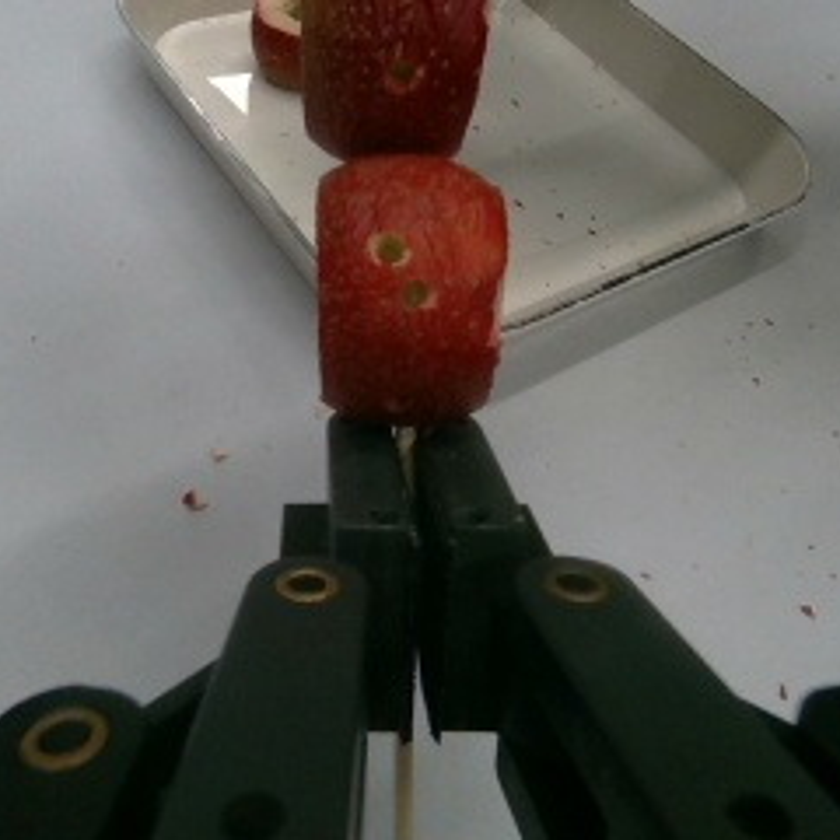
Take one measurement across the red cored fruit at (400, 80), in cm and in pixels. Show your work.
Physical span ≈ 1.9 cm
Endpoints: (306, 80), (477, 80)
Span in pixels = 477 - 306 = 171 px
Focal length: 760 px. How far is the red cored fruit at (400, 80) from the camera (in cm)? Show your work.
Depth = focal length * physical span / span in pixels = 760 * 1.9 / 171 = 8.4 cm
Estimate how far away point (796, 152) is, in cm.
20.1
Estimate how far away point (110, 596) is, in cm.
12.4
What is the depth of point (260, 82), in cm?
20.6
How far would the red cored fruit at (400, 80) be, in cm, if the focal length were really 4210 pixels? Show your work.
Depth = focal length * physical span / span in pixels = 4210 * 1.9 / 171 = 46.8 cm
